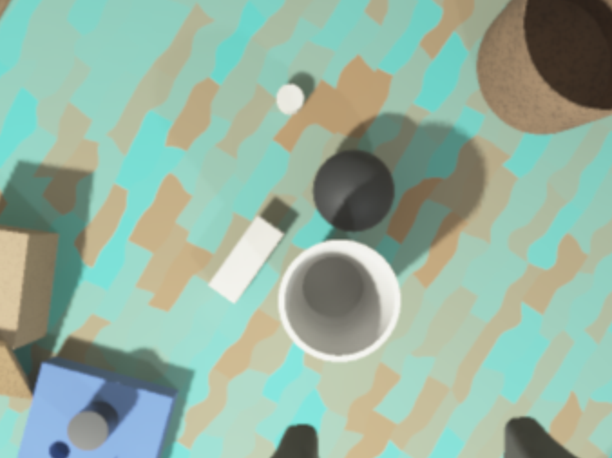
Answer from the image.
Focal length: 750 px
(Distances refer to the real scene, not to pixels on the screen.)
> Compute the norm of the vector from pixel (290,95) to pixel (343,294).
Around 146 millimetres
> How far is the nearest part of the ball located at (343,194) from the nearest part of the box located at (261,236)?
Around 29 millimetres
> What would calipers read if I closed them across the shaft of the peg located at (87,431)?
Around 27 millimetres
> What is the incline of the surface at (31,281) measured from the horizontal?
Around 89°
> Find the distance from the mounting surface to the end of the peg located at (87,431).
Around 30 millimetres
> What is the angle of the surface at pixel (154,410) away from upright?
Around 90°
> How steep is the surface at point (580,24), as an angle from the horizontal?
Around 1°
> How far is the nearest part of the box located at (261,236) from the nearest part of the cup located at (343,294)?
Around 24 millimetres
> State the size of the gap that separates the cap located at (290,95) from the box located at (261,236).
Around 75 millimetres
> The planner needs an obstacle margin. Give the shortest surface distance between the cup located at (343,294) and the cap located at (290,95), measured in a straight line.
Around 100 millimetres
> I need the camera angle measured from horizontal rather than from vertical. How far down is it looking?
Around 90°
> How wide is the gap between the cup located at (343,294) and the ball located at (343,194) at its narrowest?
Around 13 millimetres
